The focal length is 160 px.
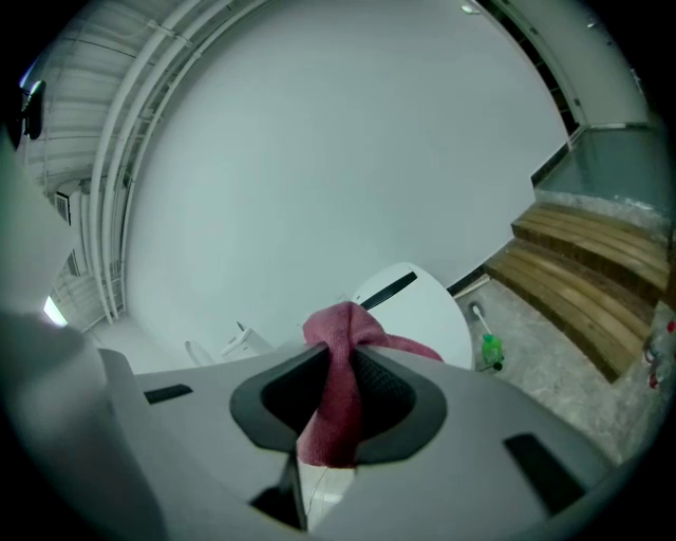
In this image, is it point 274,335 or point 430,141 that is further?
point 274,335

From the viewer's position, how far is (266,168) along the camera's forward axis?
0.785 metres

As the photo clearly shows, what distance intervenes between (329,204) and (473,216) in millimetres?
856

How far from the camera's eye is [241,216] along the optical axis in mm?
896

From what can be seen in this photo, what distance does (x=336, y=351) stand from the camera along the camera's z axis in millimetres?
101

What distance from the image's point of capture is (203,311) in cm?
123.8

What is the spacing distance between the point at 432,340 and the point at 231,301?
4.484ft

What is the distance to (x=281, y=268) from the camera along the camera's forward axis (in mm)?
1003

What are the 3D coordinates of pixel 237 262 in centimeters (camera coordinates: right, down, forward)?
(-71.8, -3.7, 101.6)

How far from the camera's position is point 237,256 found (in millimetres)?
997

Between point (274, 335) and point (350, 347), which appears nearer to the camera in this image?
point (350, 347)

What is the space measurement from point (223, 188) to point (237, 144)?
295 mm

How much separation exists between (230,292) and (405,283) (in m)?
1.232

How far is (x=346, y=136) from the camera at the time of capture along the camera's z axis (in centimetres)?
68.9

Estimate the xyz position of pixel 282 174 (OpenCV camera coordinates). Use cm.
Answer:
(-31.5, -51.9, 79.1)

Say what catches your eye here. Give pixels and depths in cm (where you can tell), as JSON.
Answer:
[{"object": "lid", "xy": [416, 305], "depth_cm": 53.2}, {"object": "cloth", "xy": [341, 370], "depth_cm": 9.8}, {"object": "green toilet brush", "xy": [488, 343]}]

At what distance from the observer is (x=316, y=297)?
105.4cm

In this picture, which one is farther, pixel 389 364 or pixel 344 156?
pixel 344 156
